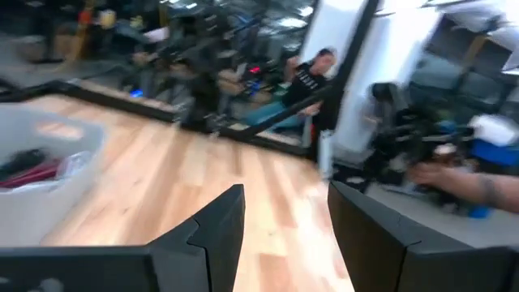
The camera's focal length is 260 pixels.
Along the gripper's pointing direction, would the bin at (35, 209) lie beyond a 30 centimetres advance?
no
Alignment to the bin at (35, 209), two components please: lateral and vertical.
left: 21.8 centimetres, then down: 7.8 centimetres
